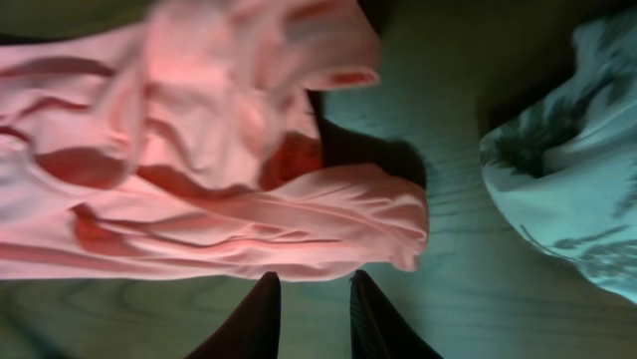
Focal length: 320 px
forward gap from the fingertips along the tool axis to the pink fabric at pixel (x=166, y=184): 5.1 inches
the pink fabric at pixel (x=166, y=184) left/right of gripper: Left
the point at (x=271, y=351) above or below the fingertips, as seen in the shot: Below
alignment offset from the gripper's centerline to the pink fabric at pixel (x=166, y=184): Left 4.1 inches and down 1.0 inches
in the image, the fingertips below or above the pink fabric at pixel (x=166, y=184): Below
